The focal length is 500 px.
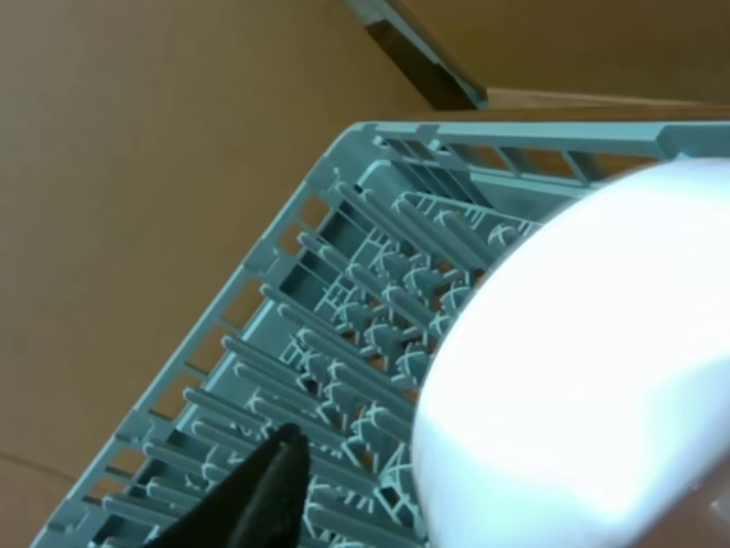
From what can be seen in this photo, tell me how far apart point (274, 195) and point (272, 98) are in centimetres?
11.4

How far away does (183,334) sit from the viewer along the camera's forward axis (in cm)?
60.7

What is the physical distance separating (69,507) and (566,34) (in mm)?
581

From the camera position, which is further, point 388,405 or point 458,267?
point 458,267

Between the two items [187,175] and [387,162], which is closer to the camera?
[387,162]

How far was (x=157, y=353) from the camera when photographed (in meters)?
0.601

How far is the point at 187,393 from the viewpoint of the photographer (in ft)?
1.317

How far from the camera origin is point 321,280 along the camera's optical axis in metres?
0.477

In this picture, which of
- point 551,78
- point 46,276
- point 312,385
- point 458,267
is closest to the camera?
point 458,267

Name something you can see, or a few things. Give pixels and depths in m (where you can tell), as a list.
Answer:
- rack [315,366]: 0.408 m
- plate [634,350]

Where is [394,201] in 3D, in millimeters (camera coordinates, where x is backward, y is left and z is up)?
(-480, -29, 70)

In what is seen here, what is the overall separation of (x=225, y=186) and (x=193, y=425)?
10.82 inches

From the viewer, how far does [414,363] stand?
0.321 meters

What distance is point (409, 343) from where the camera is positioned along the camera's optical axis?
0.347 m

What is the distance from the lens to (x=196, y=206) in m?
0.581

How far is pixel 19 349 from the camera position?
0.542 m

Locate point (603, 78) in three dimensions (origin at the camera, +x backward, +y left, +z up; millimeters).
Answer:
(-404, -201, 165)

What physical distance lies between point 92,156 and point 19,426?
0.308 metres
